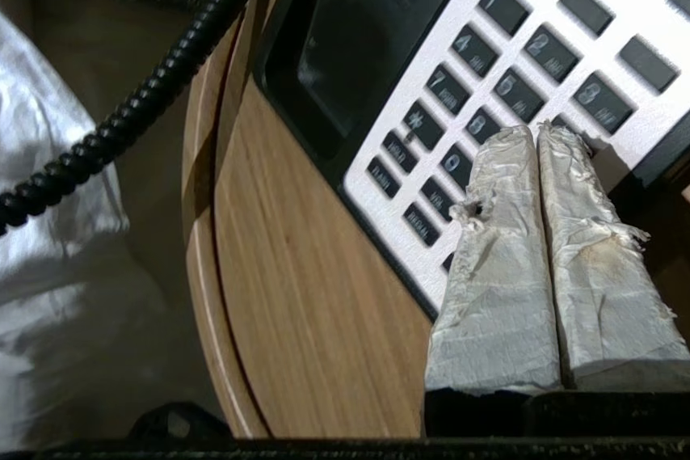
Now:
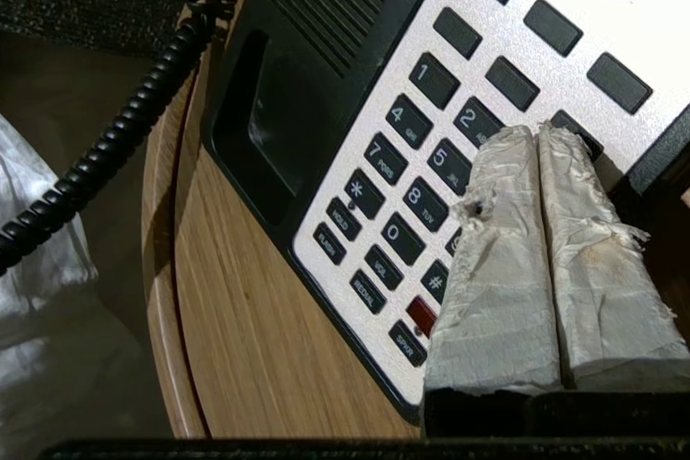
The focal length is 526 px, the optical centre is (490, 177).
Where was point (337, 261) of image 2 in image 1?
[391, 195]
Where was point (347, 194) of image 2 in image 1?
[405, 126]
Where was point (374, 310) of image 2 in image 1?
[428, 242]
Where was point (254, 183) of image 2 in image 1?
[304, 121]
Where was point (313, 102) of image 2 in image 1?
[372, 35]
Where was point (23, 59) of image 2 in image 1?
[63, 8]
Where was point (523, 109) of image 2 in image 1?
[597, 34]
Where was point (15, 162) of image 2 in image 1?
[55, 108]
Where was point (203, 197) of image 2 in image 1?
[245, 141]
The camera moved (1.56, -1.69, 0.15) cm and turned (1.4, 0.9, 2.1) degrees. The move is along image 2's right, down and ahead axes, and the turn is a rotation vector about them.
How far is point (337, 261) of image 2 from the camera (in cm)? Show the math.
Match in image 1: (391, 195)
Lens distortion: small
With the camera's turn undone = (391, 195) rotated by (-1.4, -0.9, -2.1) degrees = (383, 212)
Disparity in y = 212 - 261 = -49 px
Pixels from centre = 212 - 177 = 35 px
Depth = (focal length * move down - pixels from centre * move ahead) / disparity = (526 * (-1.69) - 35 * 0.15) / (-49) = (-888.94 - 5.25) / (-49) = -894.19 / (-49) = 18.2 cm
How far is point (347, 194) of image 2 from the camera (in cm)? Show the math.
Match in image 1: (405, 126)
Lens distortion: small
With the camera's turn undone = (405, 126) rotated by (-1.4, -0.9, -2.1) degrees = (395, 142)
Disparity in y = 142 - 194 = -52 px
Pixels from centre = 142 - 177 = -35 px
Depth = (focal length * move down - pixels from centre * move ahead) / disparity = (526 * (-1.69) - (-35) * 0.15) / (-52) = (-888.94 - (-5.25)) / (-52) = -883.69 / (-52) = 17.0 cm
